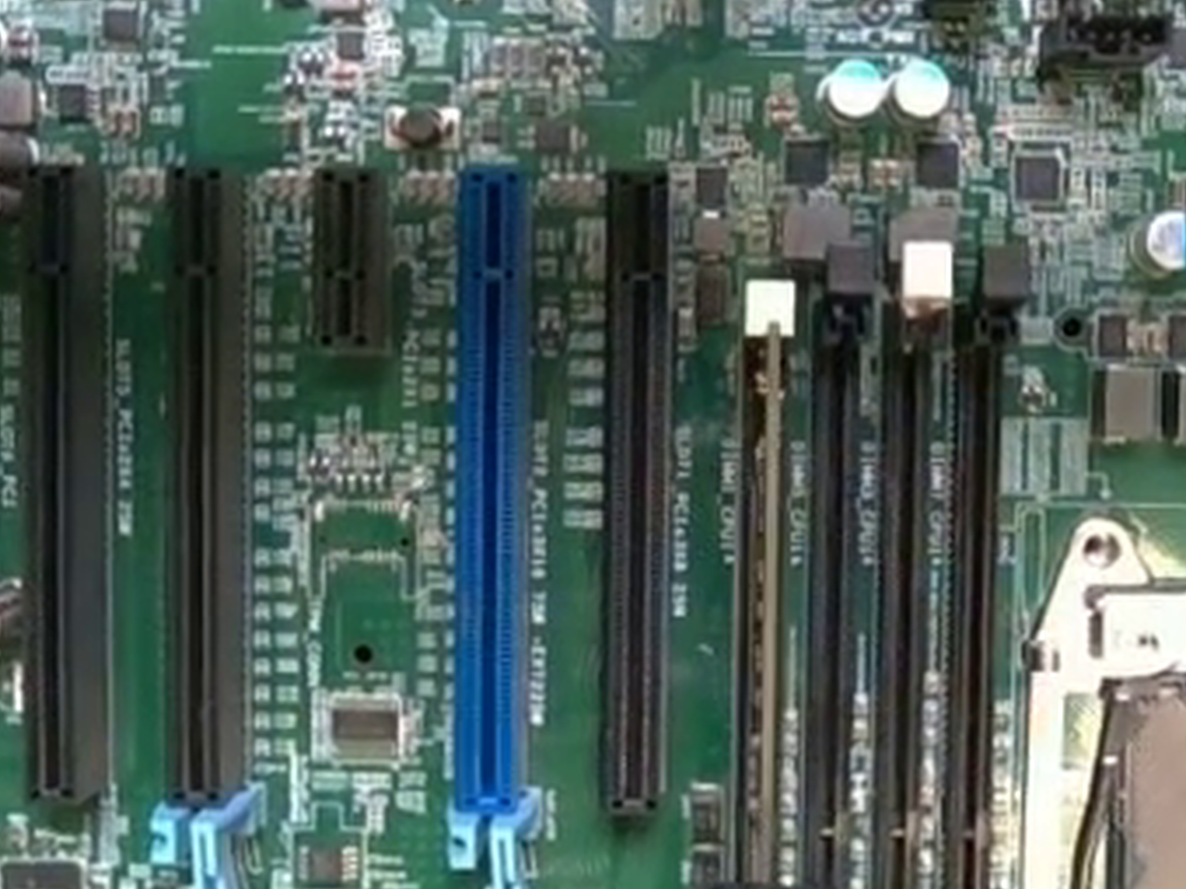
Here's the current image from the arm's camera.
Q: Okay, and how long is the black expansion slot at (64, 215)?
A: roughly 89 mm
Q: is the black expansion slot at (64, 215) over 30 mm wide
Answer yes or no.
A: no
